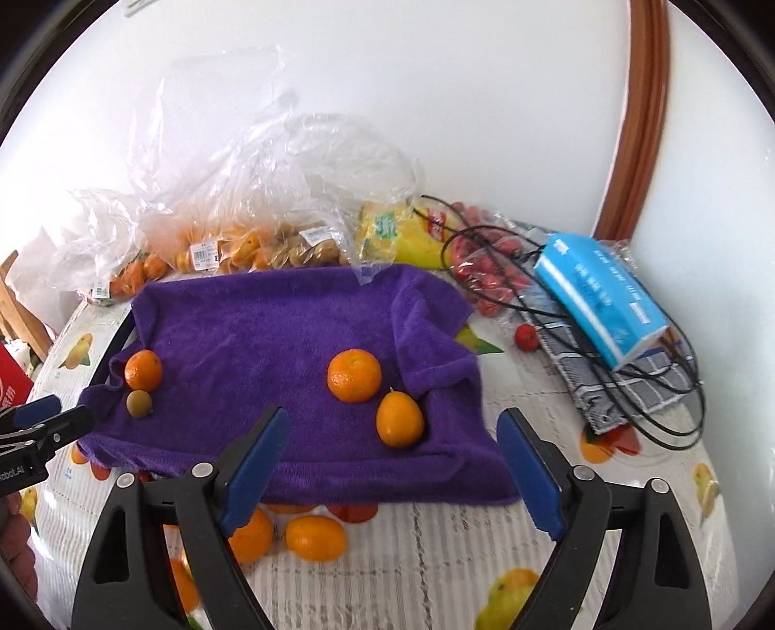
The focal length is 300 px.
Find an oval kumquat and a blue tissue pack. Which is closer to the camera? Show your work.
Oval kumquat: pixel (400, 419), depth ≈ 18.8 cm
Blue tissue pack: pixel (601, 296), depth ≈ 24.0 cm
Depths: 18.8 < 24.0
Answer: oval kumquat
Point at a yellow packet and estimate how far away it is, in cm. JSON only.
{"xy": [392, 233], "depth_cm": 33.4}
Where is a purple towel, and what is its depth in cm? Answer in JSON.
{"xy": [271, 330], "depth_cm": 27.5}
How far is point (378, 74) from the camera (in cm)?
28.6
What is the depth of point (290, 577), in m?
0.131
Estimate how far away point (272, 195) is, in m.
0.272
